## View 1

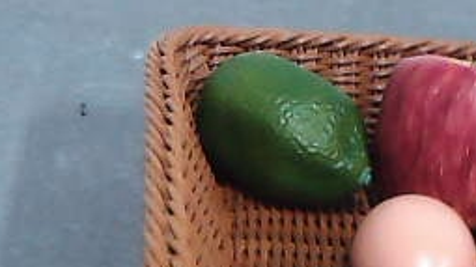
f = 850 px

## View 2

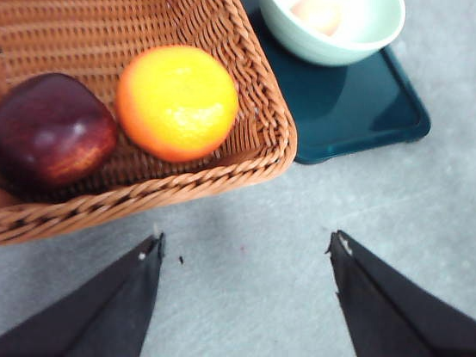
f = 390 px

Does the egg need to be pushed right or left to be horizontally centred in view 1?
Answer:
left
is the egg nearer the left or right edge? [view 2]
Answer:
right
